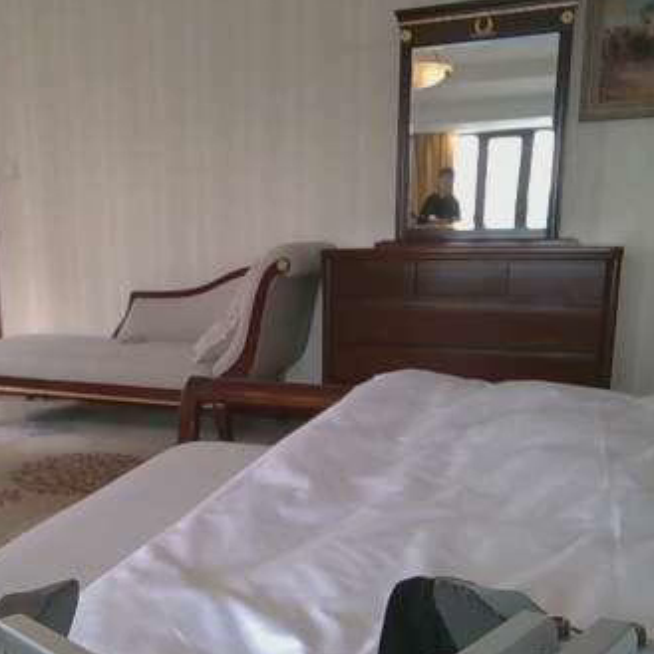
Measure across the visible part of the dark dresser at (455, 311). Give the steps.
Real size ≈ 111.1 cm
Opposite edges: (324, 310), (614, 314)
Apparent size = √((614 - 324)² + (314 - 310)²) = 290 px
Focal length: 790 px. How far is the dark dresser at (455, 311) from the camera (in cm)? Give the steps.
Distance from the camera = focal length · real size / apparent size = 790 · 111.1 / 290 = 302.7 cm
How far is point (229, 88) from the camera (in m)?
3.76
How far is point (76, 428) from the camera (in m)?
3.80
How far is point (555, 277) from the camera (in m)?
2.96
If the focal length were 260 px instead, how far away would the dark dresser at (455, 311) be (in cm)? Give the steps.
Distance from the camera = focal length · real size / apparent size = 260 · 111.1 / 290 = 99.6 cm
